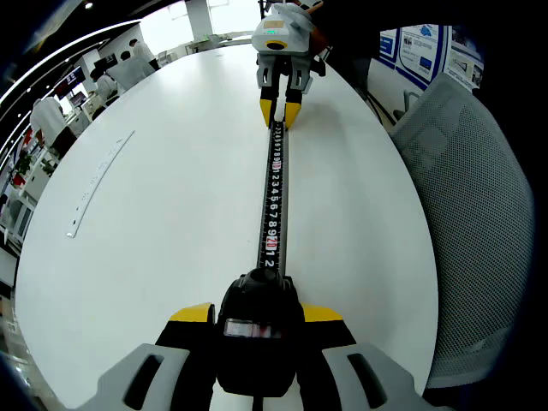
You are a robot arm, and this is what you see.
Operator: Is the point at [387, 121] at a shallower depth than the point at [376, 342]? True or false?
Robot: False
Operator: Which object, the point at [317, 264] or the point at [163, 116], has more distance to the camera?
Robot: The point at [163, 116]
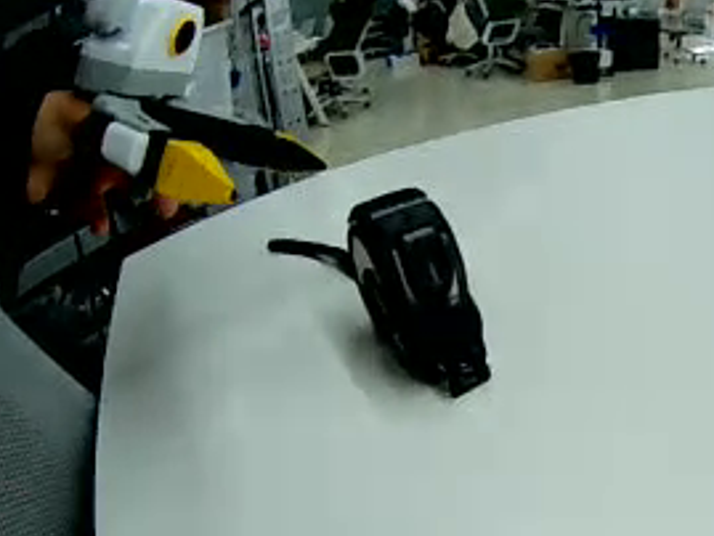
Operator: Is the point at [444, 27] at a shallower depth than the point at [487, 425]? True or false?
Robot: False
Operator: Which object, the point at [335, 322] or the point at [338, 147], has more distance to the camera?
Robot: The point at [338, 147]
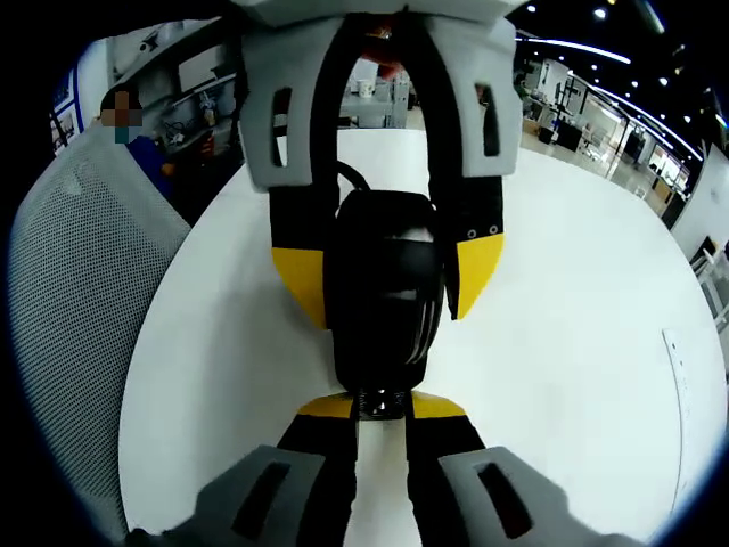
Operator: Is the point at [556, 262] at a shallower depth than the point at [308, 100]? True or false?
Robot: False
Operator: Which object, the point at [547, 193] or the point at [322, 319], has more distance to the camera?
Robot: The point at [547, 193]
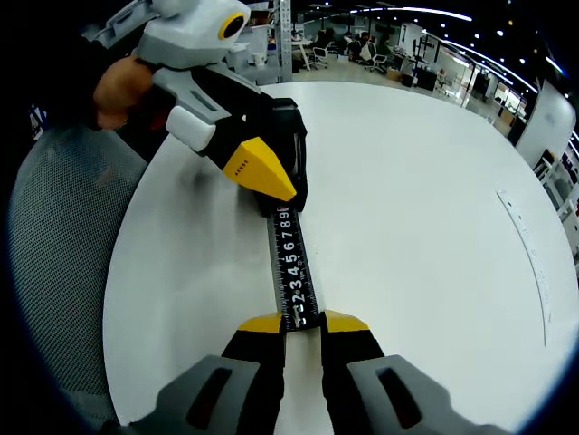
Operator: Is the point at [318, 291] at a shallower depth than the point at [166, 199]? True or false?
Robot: True
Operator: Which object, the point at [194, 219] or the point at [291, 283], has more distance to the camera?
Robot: The point at [194, 219]
